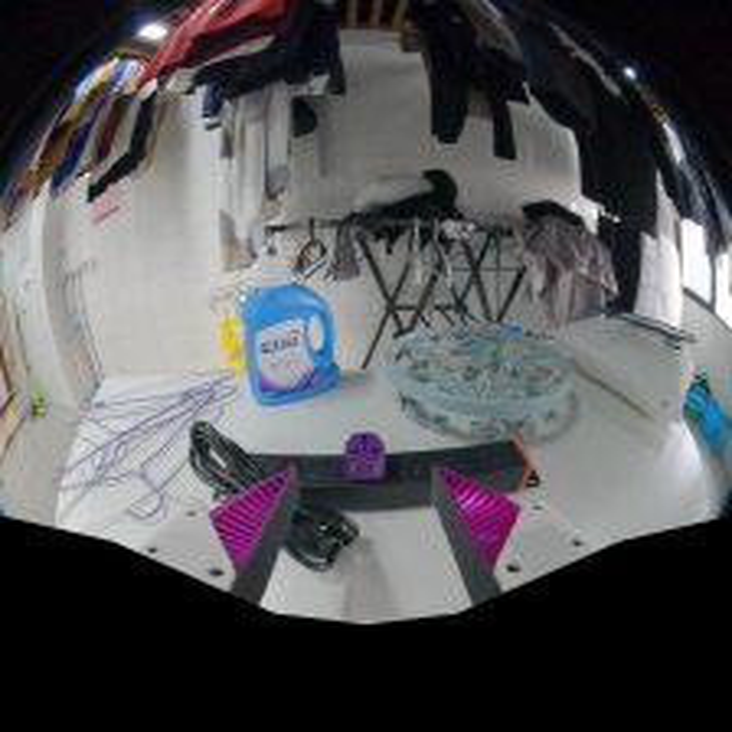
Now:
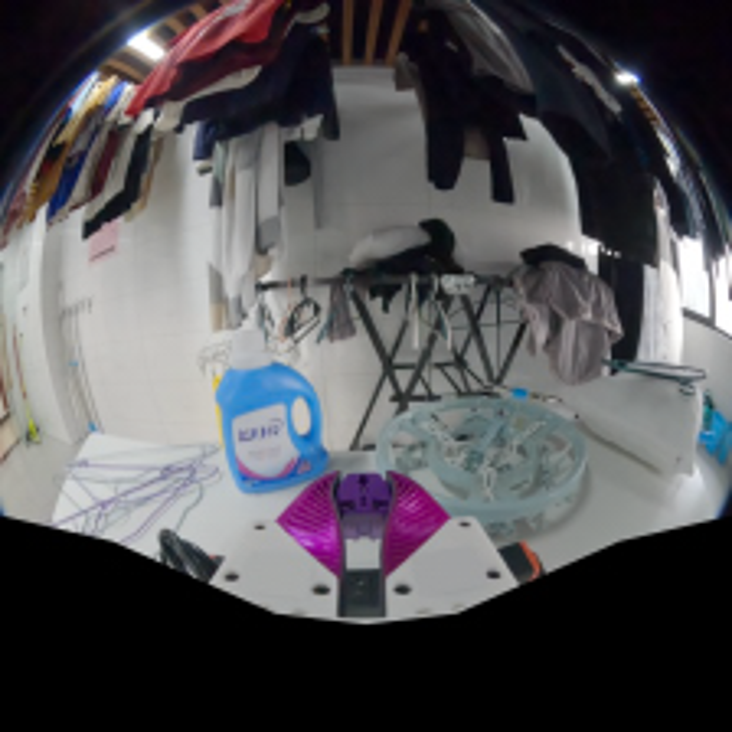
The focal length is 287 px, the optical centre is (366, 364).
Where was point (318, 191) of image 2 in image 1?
[324, 142]
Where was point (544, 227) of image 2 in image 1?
[545, 185]
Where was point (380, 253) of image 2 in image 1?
[384, 198]
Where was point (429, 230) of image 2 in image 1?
[432, 179]
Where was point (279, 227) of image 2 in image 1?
[288, 173]
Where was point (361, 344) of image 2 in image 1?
[364, 286]
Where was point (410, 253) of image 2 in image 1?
[413, 200]
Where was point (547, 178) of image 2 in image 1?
[551, 141]
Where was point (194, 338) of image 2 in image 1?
[200, 285]
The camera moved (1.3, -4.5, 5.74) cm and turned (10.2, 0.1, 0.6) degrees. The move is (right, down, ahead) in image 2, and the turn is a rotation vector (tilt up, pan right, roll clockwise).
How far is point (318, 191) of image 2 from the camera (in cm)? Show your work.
In image 1: (324, 142)
Lens distortion: too large to triangulate
Estimated depth ~ 120.2 cm
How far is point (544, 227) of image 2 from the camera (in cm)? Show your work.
In image 1: (545, 185)
Lens distortion: too large to triangulate
Estimated depth ~ 136.6 cm
